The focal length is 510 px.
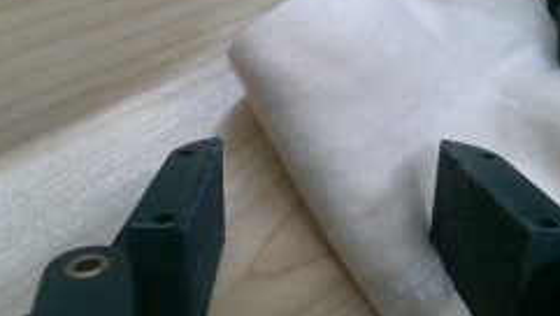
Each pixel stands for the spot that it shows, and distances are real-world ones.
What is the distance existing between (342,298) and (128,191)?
5.2 cm

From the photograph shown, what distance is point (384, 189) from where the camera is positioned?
96mm

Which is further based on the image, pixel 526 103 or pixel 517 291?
pixel 526 103

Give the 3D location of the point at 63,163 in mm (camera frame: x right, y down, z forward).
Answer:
(-47, 1, 110)

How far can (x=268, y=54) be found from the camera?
0.094 metres

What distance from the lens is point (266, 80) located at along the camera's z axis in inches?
3.73

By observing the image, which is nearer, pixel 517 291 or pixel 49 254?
pixel 517 291

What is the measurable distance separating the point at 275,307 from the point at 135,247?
4.8 centimetres

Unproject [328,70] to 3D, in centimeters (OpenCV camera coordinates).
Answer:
(0.9, -1.7, 9.7)

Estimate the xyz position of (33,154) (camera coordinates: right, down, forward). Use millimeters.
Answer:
(-53, -1, 109)

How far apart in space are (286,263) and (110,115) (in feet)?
0.174

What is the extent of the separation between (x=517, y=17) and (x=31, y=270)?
0.121m

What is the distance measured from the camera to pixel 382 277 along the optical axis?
9.5 cm

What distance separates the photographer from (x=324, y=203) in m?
0.097

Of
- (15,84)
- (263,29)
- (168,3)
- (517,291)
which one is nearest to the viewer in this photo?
(517,291)

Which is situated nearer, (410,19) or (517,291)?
(517,291)

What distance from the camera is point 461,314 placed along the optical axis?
0.094 metres

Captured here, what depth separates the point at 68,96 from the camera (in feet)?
0.383

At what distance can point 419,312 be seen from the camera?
93 millimetres

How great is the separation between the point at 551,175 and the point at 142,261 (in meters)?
0.085

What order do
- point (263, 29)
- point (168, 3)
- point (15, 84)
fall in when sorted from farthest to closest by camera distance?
1. point (168, 3)
2. point (15, 84)
3. point (263, 29)

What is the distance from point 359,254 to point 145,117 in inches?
2.32

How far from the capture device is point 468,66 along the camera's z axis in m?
0.107
